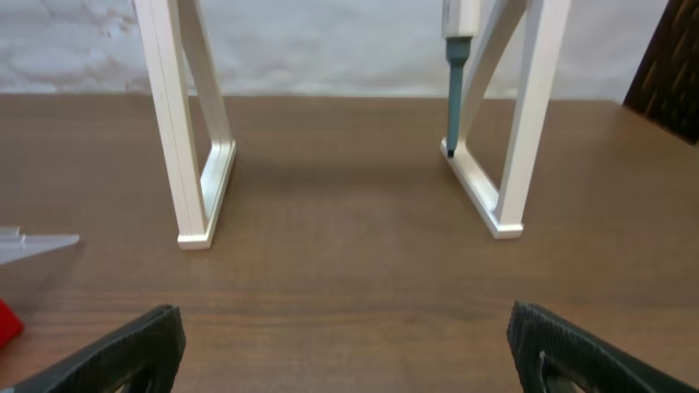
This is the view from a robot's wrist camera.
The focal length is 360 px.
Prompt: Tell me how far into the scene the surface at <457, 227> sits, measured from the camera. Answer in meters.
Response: That's 0.35 meters.

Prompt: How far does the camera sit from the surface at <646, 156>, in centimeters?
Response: Roughly 49 centimeters from the viewpoint.

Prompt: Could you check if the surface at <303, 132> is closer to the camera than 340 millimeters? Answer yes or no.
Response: no

